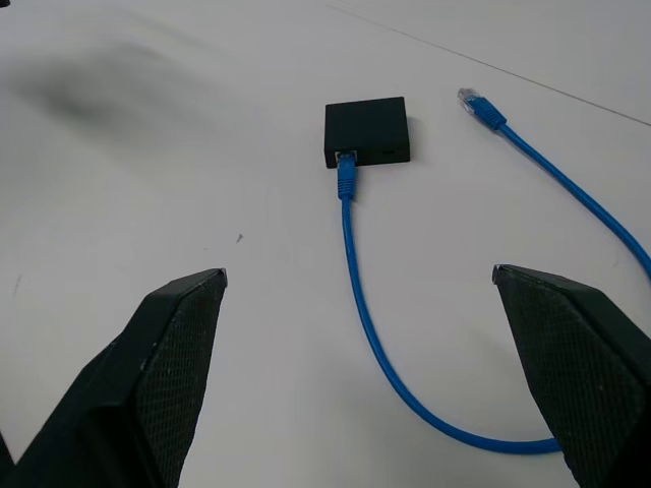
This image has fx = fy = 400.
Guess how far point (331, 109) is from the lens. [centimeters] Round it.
Approximately 27 centimetres.
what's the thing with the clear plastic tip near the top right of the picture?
a blue network cable's plug
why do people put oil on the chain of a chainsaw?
it cuts down friction and heat so the chain and bar don't wear out quickly.
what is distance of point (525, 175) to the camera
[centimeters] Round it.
Approximately 24 centimetres.
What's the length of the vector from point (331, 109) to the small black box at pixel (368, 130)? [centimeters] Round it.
Approximately 3 centimetres.
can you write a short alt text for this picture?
gripper over a black box and blue cable
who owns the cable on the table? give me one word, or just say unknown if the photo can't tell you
unknown
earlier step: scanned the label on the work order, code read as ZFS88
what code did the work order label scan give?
it was ZFS88
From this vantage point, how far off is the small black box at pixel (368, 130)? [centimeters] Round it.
Approximately 25 centimetres.
